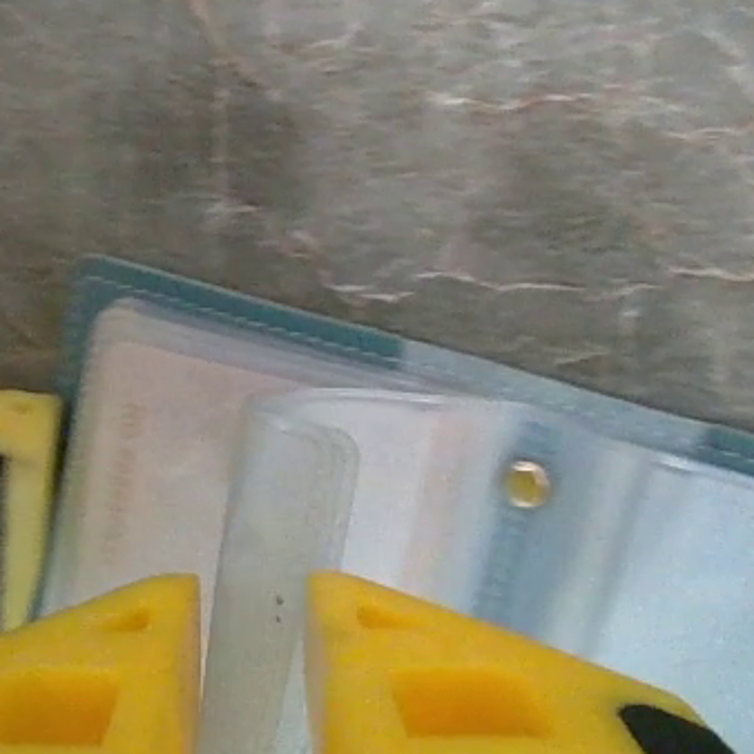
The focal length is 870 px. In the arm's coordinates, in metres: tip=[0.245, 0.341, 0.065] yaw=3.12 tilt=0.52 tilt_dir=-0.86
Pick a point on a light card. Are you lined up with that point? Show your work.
Light card: pixel (155, 471)
Where the gripper would land: (354, 494)
Error right in the picture ≈ -0.035 m
Error up in the picture ≈ 0.000 m
Picture right, in the arm's axes = (cos(yaw), sin(yaw)) = (cos(3.12), sin(3.12)) = (-1.000, 0.022)
Picture up, in the arm's axes = (-sin(yaw), cos(yaw)) = (-0.022, -1.000)
Move = error right * picture right + error up * picture up = -0.035 * (-1.000, 0.022) + 0.000 * (-0.022, -1.000) = (0.035, -0.001) m
Goal = tip + move = (0.245, 0.341) + (0.035, -0.001) = (0.280, 0.340) m
Distance to move = sqrt(0.035^2 + (-0.001)^2) = 0.035 m
Lined up (within 0.02 m)? 0.035 >= 0.02, so no
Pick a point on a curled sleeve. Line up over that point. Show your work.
Curled sleeve: pixel (253, 585)
Where the gripper would land: (354, 494)
Error right in the picture ≈ -0.017 m
Error up in the picture ≈ -0.015 m
Picture right, in the arm's axes = (cos(yaw), sin(yaw)) = (cos(3.12), sin(3.12)) = (-1.000, 0.022)
Picture up, in the arm's axes = (-sin(yaw), cos(yaw)) = (-0.022, -1.000)
Move = error right * picture right + error up * picture up = -0.017 * (-1.000, 0.022) + (-0.015) * (-0.022, -1.000) = (0.017, 0.015) m
Goal = tip + move = (0.245, 0.341) + (0.017, 0.015) = (0.262, 0.356) m
Distance to move = sqrt(0.017^2 + 0.015^2) = 0.023 m
Lined up already (within 0.02 m)? 0.023 >= 0.02, so no
